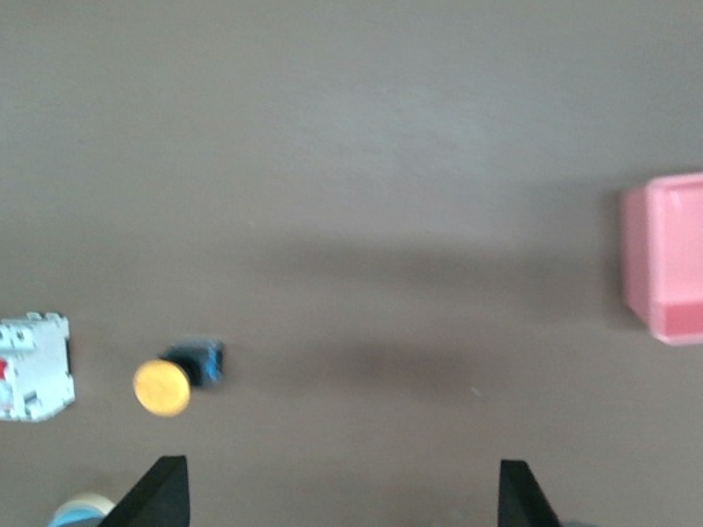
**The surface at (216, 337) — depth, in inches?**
~17.8 in.

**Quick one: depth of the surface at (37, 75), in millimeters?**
~439 mm.

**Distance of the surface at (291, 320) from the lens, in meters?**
~0.441 m.

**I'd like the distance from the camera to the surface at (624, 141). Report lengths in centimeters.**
~38.7 cm.

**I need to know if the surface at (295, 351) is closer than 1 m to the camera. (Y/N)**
Y.

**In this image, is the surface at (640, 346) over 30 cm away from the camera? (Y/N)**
Y.

